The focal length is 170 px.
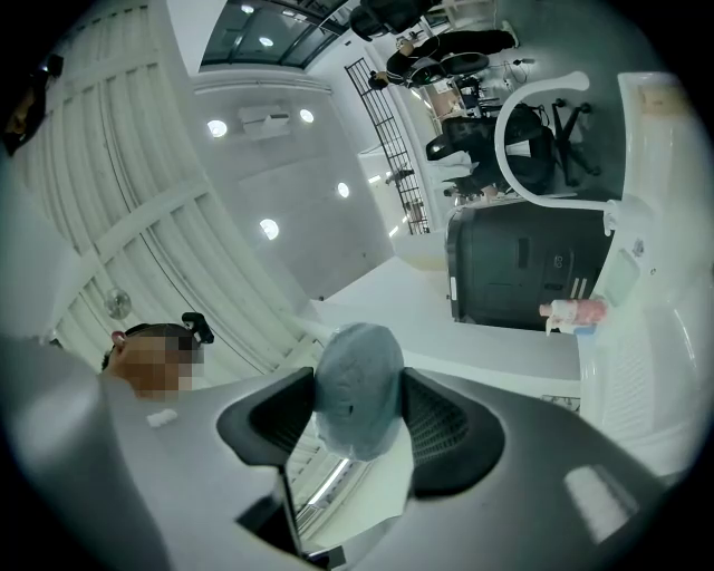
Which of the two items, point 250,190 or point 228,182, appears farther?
point 250,190

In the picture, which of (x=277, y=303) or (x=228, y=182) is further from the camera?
(x=277, y=303)

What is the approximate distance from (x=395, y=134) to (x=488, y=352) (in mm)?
5850

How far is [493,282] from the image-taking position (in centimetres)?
63.3

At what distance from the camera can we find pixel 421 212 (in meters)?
5.273

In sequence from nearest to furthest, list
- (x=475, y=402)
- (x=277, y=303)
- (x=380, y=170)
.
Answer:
(x=475, y=402), (x=277, y=303), (x=380, y=170)

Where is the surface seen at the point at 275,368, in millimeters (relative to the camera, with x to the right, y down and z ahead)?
(-916, 939, 1646)

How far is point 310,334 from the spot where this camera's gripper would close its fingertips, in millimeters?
1780

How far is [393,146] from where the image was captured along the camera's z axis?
432.7 cm

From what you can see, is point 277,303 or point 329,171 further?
point 329,171

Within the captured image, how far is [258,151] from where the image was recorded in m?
3.216

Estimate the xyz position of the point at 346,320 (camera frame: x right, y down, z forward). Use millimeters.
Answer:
(-79, 260, 1176)

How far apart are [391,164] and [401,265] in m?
3.980

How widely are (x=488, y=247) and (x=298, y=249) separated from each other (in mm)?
4336

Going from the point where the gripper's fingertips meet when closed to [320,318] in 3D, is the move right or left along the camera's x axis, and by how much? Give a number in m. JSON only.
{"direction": "left", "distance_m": 0.289}

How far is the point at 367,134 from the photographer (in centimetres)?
441.6

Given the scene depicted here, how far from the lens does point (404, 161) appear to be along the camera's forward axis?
14.711ft

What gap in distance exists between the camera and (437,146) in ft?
2.694

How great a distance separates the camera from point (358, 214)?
586.2cm

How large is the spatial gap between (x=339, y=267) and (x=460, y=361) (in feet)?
16.131

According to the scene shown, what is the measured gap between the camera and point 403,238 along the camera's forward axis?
6.482 feet

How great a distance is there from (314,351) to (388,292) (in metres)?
1.427

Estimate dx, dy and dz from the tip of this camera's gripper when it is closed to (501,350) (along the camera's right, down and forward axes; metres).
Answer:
(0.633, 0.237, 0.466)

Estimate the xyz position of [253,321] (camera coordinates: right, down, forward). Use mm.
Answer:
(-1013, 368, 1474)

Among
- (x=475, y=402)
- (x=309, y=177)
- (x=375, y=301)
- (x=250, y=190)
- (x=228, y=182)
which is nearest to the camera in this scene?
(x=475, y=402)

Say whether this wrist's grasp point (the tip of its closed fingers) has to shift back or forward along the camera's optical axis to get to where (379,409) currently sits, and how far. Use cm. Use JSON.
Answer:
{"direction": "back", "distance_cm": 2.5}

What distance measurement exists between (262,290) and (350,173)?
5549 millimetres
